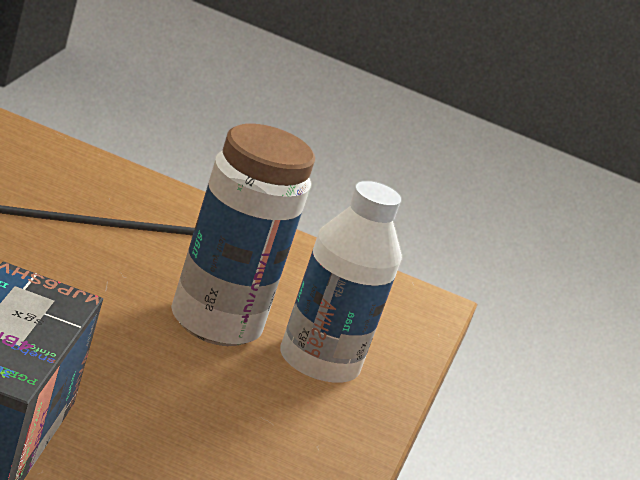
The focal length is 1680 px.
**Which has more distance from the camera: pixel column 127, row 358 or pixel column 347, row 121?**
Pixel column 347, row 121

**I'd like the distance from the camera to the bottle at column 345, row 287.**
106.1 centimetres

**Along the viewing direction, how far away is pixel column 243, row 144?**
104.0 centimetres

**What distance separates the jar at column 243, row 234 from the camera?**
104.8 centimetres

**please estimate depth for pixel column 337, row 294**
106.4 centimetres

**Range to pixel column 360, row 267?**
105.4 centimetres

